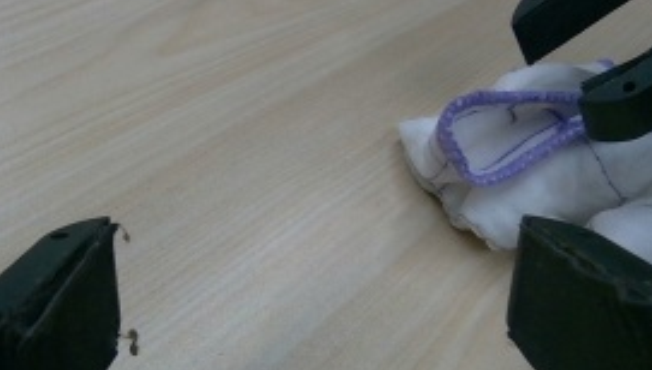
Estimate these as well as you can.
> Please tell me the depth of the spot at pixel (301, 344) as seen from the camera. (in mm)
approximately 153mm
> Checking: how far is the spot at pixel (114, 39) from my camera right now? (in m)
approximately 0.221m
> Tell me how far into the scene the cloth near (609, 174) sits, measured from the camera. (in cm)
approximately 17.4cm
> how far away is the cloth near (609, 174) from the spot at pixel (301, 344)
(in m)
approximately 0.111m
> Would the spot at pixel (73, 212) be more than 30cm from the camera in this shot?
no
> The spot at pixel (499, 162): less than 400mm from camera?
yes
